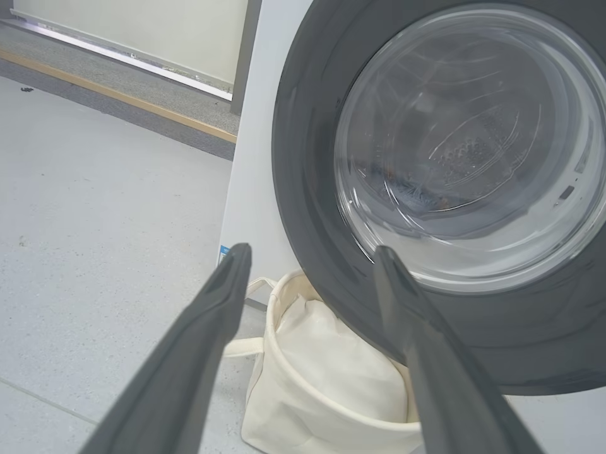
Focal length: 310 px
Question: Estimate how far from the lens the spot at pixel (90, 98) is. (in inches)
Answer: 44.6 in.

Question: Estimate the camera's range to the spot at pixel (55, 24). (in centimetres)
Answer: 130.6 cm.

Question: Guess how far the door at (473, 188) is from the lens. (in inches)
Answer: 17.4 in.

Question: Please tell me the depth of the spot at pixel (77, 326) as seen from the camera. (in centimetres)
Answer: 55.2 cm.

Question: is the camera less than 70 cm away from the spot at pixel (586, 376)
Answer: Yes.

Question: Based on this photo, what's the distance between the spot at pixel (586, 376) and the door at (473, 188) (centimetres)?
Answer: 26.1 cm.

